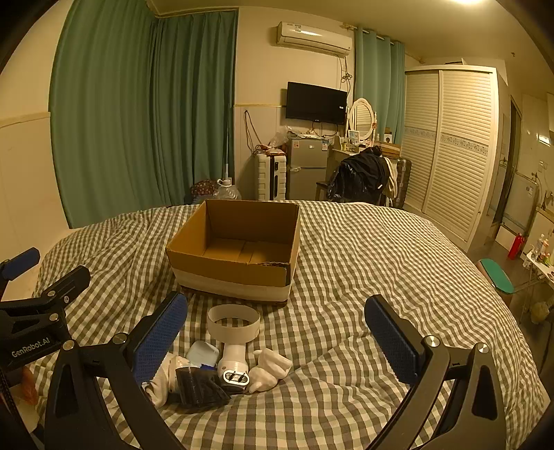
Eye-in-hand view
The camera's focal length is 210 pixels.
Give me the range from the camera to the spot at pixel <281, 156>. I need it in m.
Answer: about 1.898 metres
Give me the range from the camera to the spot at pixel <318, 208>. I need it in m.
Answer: about 0.677 metres
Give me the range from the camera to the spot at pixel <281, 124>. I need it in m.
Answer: about 2.135 metres
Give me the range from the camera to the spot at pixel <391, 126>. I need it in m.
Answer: about 2.323 metres
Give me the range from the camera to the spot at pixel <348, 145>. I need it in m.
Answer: about 2.187 metres
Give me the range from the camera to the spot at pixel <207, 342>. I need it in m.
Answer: about 0.302 metres
